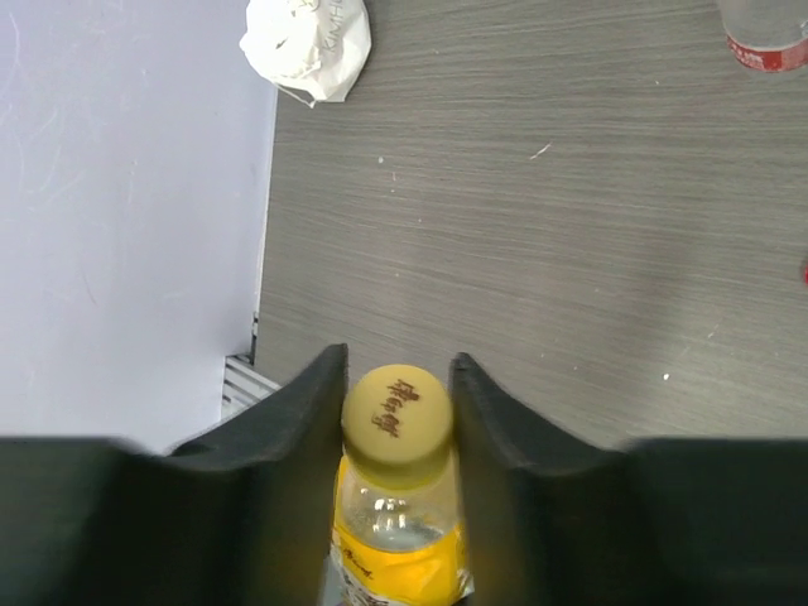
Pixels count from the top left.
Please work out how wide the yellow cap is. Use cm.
2.6 cm wide.
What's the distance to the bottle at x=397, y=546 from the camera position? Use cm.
It's about 14.1 cm away.
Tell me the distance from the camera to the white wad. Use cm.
I'd estimate 55.1 cm.
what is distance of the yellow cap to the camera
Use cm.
Roughly 12.3 cm from the viewpoint.
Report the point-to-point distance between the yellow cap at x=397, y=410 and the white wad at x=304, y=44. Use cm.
54.3 cm
